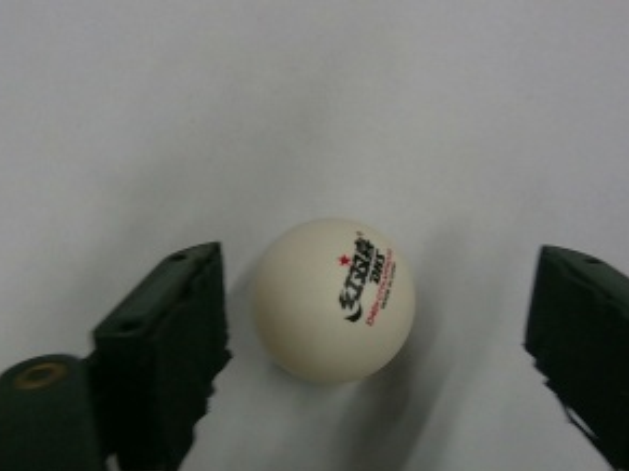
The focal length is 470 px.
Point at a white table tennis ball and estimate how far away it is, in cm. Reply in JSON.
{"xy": [333, 290], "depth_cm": 9.7}
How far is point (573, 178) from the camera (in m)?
0.15
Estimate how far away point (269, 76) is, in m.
0.15
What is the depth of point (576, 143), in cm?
15.2
